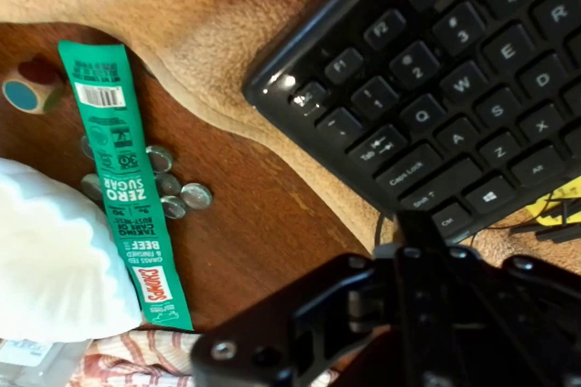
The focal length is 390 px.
Hey, how wide's the green packet? (in cm)
3.2 centimeters.
What's the z-distance of the Shift key @ (440,183) from the camera? (in cm)
18.2 centimeters.
Estimate the distance that separates the Ctrl key @ (448,219) and the Shift key @ (440,183). (in cm)
2.4 centimeters.
From where this photo was taken, how far away is the Ctrl key @ (448,219)? (in cm)
19.7 centimeters.
